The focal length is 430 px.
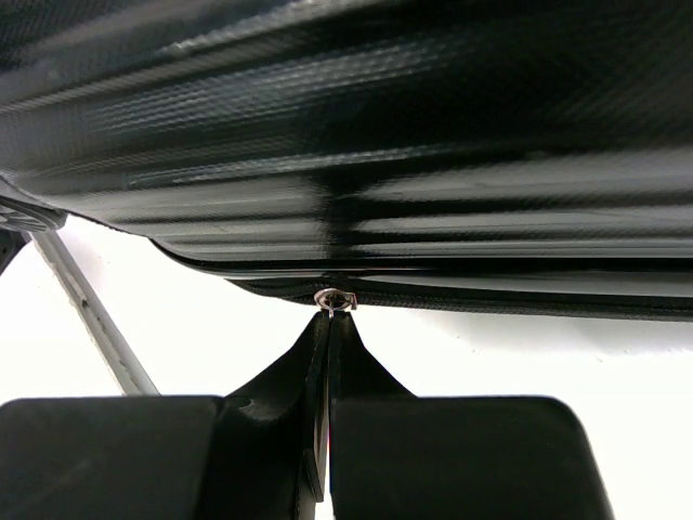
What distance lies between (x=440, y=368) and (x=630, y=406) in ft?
0.298

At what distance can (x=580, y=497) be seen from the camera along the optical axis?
1.15 inches

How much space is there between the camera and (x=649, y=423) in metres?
0.199

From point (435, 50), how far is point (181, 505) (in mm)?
60

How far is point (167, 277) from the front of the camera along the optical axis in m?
0.323

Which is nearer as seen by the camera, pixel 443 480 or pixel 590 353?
pixel 443 480

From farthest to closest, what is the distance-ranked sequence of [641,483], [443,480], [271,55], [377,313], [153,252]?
[153,252]
[377,313]
[641,483]
[271,55]
[443,480]

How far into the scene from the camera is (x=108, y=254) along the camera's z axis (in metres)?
0.354

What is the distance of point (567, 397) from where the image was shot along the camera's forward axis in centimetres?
21.3

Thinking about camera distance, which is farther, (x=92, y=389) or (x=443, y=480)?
(x=92, y=389)

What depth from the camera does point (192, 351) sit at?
30.0cm

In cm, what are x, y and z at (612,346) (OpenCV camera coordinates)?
(12.9, 4.4, 21.0)

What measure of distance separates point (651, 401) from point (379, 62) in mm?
217

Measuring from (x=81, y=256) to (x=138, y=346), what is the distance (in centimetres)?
11.0

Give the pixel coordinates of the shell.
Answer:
(379, 130)

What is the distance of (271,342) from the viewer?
0.916ft

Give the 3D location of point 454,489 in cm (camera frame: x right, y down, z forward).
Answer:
(0.7, 1.6, 3.0)

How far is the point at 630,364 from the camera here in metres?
0.206
